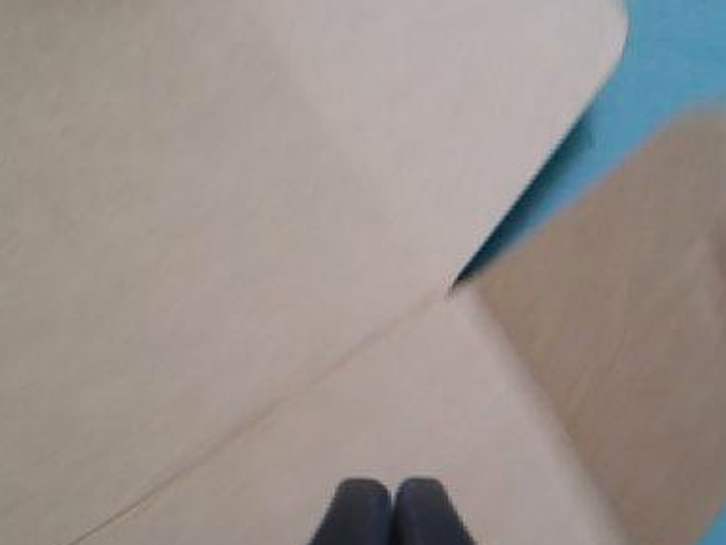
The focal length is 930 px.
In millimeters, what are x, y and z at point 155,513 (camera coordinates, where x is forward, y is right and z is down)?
(278, -61, 72)

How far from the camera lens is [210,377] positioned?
11.54 inches

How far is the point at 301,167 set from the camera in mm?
320

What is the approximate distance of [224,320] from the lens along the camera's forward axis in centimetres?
30.0

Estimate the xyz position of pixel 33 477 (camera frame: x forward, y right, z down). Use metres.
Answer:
(0.282, -0.099, 0.062)

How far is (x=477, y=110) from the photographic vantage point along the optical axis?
0.328m

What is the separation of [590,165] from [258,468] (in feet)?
0.498

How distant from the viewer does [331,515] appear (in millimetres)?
106

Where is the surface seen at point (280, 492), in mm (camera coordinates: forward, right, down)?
(279, -25, 66)

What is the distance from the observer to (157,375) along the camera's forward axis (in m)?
0.293

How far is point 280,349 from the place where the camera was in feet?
0.972

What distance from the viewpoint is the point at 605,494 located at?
0.278 meters

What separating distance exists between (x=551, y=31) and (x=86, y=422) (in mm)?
210

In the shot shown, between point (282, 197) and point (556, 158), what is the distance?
96mm

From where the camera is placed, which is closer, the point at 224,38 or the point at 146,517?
the point at 146,517

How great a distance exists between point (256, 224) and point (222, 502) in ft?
0.300

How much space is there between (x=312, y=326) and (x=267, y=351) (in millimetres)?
16

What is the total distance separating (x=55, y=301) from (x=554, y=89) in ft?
0.605

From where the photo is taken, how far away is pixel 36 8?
341mm
